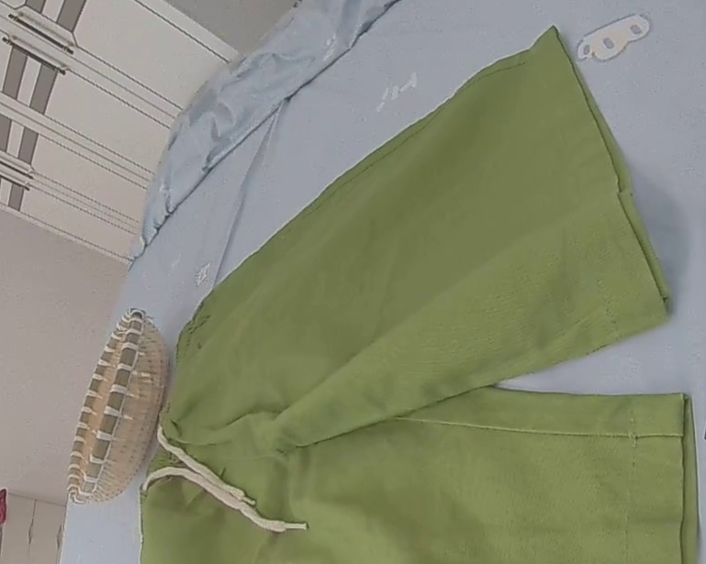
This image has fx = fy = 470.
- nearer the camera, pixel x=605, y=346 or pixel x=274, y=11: pixel x=605, y=346
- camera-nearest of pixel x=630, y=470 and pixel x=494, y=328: pixel x=630, y=470
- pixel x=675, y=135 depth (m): 0.19
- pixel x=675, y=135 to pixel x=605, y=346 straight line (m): 0.11
